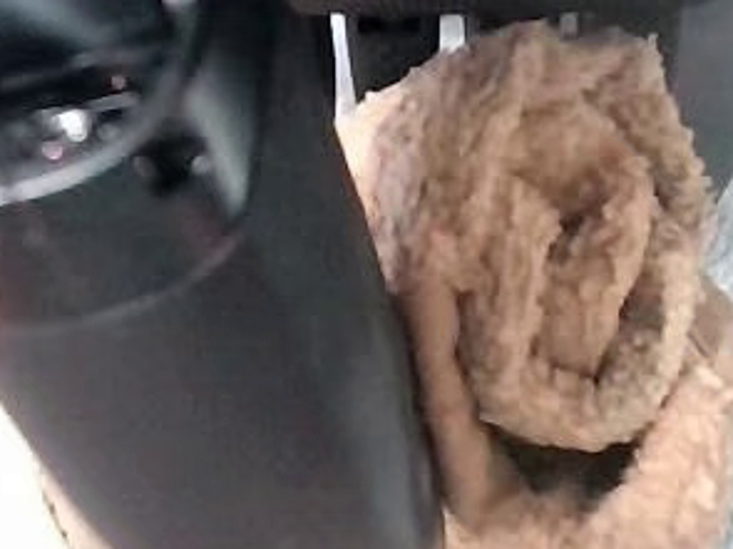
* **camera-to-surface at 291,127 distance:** 6.1 cm
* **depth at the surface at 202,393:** 6.4 cm
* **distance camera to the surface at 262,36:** 6.0 cm
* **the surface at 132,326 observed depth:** 5.9 cm
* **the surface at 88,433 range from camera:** 6.6 cm
